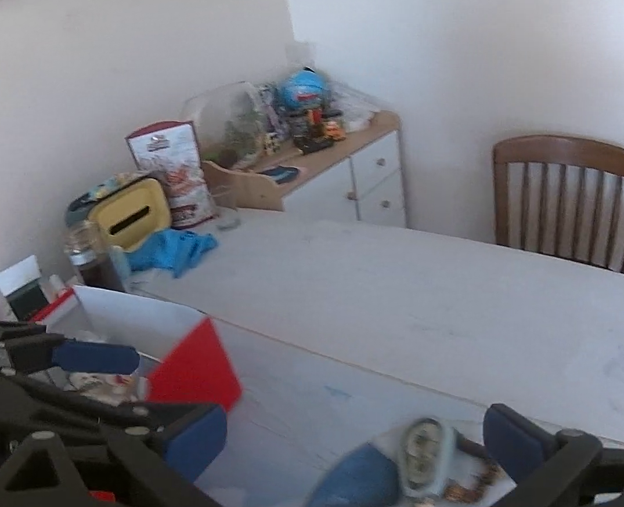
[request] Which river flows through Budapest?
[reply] The Danube flows through Budapest.
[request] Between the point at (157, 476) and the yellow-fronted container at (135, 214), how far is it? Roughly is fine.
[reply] roughly 82 cm
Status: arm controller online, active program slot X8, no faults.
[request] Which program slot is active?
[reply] Slot X8.
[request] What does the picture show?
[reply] A gripper reaches over a white table with a red and white box and assorted items on it, with a wooden chair and a small cabinet behind.
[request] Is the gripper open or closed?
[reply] The gripper is open.
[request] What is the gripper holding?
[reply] It doesn't appear to be holding anything.
